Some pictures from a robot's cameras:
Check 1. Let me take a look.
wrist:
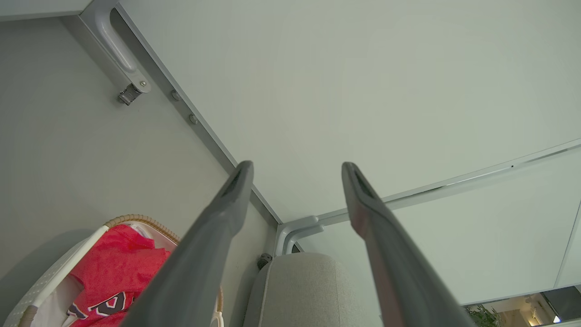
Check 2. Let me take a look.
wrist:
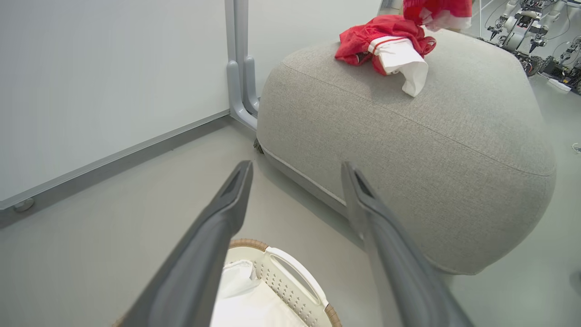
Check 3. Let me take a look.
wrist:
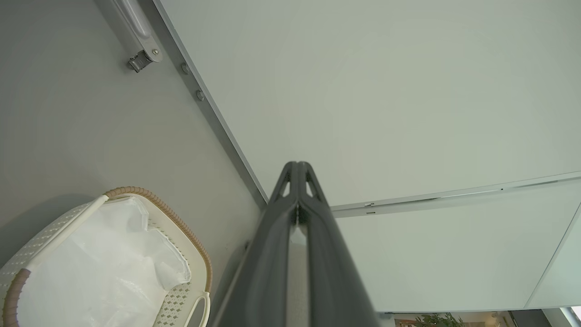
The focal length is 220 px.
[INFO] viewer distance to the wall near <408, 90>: 0.593 m
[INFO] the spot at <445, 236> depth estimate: 0.878 m
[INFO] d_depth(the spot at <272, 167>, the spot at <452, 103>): 0.231 m
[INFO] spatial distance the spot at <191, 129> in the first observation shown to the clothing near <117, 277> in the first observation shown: 0.543 m
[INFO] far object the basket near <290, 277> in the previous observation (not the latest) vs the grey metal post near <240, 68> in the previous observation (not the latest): The grey metal post
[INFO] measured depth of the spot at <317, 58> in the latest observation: 0.587 m
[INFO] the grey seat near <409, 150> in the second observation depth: 0.342 m
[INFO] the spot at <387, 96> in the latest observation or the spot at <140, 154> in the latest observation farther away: The spot at <387, 96> in the latest observation
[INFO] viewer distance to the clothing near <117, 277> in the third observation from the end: 0.295 m
